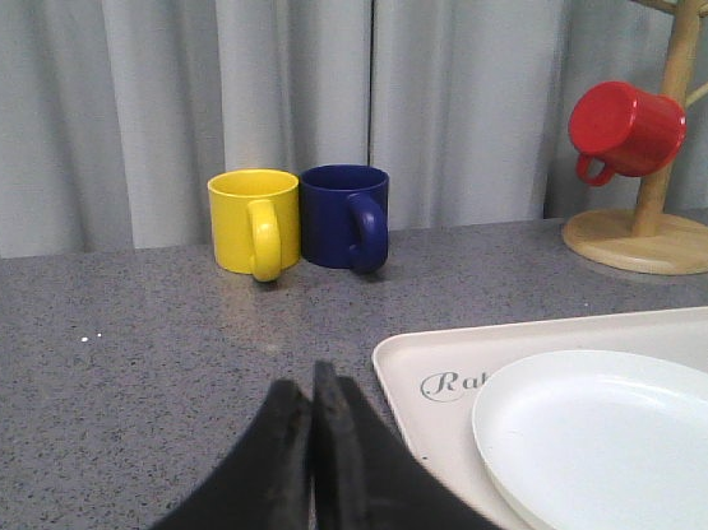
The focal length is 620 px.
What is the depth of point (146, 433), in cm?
39.6
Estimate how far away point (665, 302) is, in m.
0.533
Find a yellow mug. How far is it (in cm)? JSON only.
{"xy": [253, 203], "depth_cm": 56.6}
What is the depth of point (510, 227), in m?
0.699
